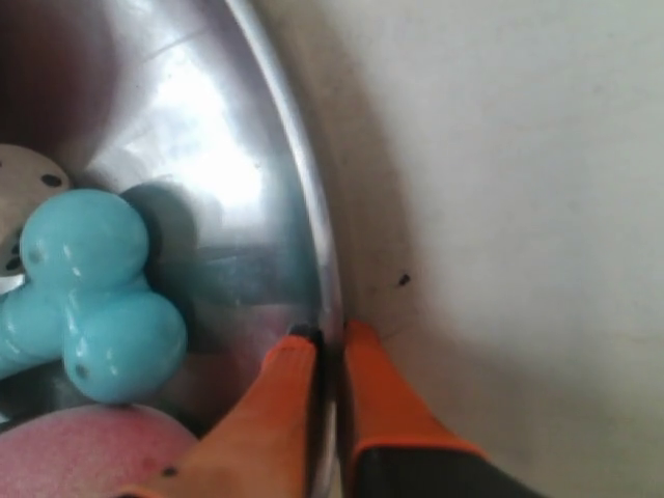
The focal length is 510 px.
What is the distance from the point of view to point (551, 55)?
3.90 inches

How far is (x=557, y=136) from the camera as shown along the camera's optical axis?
3.97 inches

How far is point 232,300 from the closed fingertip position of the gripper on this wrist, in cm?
2.8

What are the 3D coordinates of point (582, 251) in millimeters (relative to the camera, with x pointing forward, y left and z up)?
(102, -50, -5)

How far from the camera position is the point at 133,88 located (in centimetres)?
12.8

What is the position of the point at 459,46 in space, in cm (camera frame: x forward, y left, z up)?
(10.5, -2.6, 3.7)

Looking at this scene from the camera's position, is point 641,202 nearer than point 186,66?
Yes

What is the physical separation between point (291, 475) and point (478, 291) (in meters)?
0.07

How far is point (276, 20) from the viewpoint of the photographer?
0.12 m

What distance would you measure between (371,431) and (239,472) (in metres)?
0.02

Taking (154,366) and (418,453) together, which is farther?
(154,366)

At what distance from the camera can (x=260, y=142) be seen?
0.12 m

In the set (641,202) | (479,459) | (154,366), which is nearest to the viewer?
(479,459)

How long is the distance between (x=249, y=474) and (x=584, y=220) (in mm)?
78

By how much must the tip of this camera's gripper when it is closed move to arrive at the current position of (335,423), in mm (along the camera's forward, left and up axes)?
(-11, -2, -10)

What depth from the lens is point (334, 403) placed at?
0.360 feet

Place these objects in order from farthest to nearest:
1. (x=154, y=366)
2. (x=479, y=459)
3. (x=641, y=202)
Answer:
(x=154, y=366) → (x=641, y=202) → (x=479, y=459)

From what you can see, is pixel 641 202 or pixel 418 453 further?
pixel 641 202

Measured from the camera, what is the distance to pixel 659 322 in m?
0.10

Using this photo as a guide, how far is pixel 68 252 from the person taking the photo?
116 millimetres

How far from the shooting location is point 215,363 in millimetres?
133

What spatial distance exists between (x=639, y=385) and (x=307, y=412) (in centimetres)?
6.9

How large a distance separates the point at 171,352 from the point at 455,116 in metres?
0.09

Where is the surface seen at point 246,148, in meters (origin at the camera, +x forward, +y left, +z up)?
(0.119, 0.020, 0.018)

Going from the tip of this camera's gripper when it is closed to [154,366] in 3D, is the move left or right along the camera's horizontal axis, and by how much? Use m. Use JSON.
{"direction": "left", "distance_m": 0.040}

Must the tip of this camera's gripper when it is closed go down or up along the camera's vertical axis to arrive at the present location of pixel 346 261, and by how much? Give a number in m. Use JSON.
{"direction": "up", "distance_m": 0.023}
